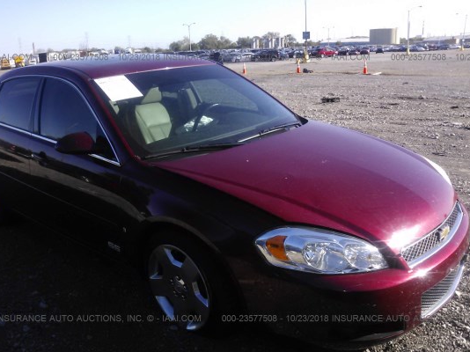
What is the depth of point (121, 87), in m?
3.566
